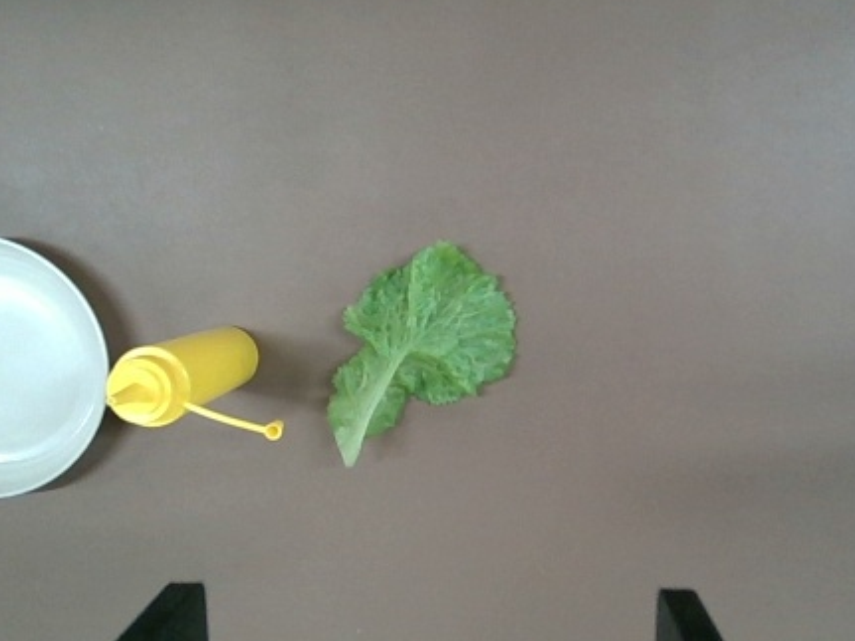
Hand placement for shoving the yellow squeeze bottle at (163, 382) away from the gripper: right or left side of it, from the camera's view? Return JSON.
Answer: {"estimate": "right"}
If a strip of tape covers one side edge of the picture far enough to hide the yellow squeeze bottle at (163, 382) but not the leaf, which edge is it on: left or right? Return JSON.
Answer: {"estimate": "left"}
